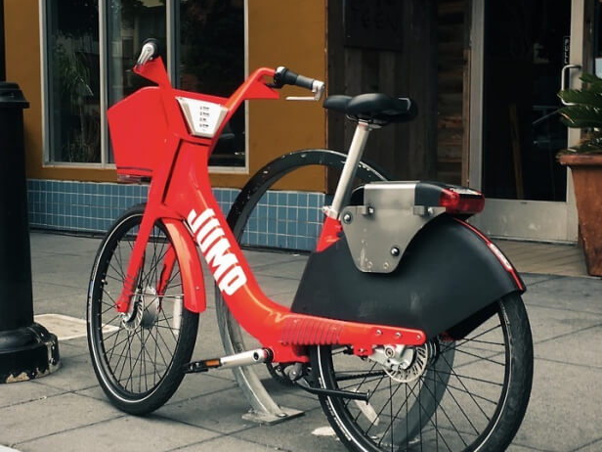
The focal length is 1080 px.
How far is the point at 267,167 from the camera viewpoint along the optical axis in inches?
169

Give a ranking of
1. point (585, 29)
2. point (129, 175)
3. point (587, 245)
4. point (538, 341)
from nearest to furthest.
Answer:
point (129, 175) → point (538, 341) → point (587, 245) → point (585, 29)

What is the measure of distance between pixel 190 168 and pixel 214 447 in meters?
1.08

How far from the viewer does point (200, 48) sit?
407 inches

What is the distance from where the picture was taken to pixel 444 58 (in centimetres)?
1017

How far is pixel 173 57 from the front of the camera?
34.6ft

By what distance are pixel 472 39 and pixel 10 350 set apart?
6.16m

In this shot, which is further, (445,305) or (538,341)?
(538,341)

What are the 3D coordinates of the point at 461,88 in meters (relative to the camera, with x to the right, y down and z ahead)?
(1.49, -1.27, 10.07)

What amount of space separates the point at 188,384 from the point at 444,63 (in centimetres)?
593

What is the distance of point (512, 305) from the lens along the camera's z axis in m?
3.20

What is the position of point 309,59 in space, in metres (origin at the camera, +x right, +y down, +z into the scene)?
(0.07, -1.40, 9.13)

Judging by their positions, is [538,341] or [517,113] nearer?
[538,341]

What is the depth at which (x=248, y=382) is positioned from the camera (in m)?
4.39

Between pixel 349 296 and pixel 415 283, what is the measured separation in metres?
0.28

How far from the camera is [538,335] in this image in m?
5.89

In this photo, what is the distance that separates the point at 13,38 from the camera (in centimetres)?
1231

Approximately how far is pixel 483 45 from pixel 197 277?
21.1ft

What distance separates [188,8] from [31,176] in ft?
10.4

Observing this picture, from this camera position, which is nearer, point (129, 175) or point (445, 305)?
point (445, 305)

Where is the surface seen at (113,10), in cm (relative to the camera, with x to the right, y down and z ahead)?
(-195, -224, 1133)

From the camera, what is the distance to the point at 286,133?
944cm

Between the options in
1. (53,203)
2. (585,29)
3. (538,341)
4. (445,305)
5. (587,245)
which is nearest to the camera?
(445,305)
